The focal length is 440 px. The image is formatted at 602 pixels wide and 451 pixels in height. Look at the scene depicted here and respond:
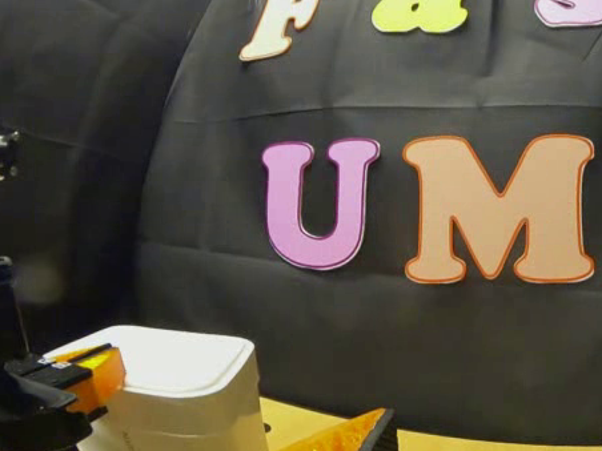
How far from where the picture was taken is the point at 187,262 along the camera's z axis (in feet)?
3.558

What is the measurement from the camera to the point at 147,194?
1.235 meters

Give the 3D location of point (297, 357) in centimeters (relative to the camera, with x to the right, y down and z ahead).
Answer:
(-2.2, 30.0, 87.6)

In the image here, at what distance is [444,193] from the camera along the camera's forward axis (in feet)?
2.424

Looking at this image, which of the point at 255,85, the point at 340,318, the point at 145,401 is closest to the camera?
the point at 145,401

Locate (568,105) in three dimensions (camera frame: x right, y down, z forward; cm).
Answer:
(44.7, -25.5, 63.9)

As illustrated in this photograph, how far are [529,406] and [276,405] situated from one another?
50.5cm

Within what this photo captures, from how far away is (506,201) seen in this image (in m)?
0.672

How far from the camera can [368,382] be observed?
782 mm

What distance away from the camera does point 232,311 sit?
0.983m

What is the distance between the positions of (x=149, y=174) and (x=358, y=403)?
91.3 centimetres

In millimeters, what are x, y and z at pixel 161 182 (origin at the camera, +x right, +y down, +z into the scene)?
(-411, -136, 1205)

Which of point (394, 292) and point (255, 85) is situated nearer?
point (394, 292)

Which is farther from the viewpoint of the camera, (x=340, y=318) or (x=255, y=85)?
(x=255, y=85)

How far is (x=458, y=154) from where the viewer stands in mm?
734

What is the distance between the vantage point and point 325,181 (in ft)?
2.937

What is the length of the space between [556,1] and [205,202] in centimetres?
95.1

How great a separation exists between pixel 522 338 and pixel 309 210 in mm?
503

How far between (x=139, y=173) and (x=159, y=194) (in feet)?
0.417

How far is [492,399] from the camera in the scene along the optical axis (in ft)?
2.118

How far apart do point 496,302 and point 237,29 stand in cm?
112.4

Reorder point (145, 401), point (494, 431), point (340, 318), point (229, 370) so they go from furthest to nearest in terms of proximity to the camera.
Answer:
point (340, 318) → point (494, 431) → point (229, 370) → point (145, 401)

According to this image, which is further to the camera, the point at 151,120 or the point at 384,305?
the point at 151,120
